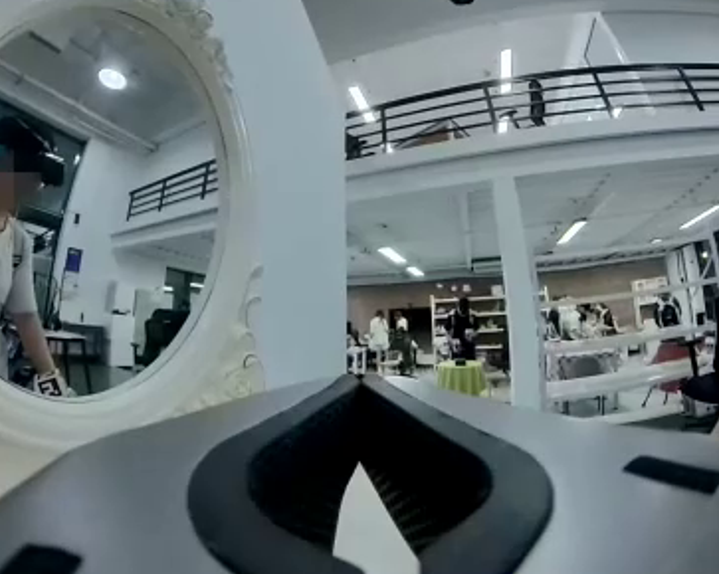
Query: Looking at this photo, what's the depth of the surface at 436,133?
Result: 2983mm
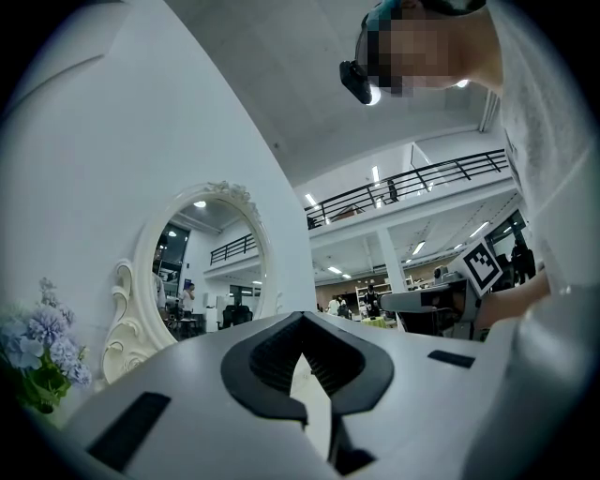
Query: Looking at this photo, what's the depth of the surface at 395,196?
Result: 2984mm
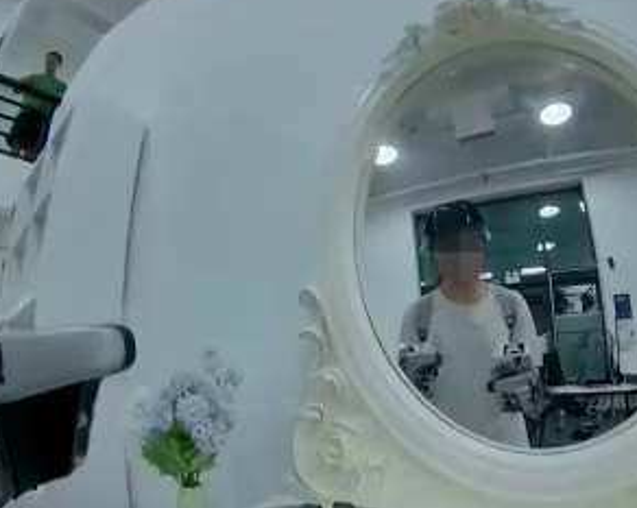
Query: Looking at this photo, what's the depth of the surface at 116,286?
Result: 876mm
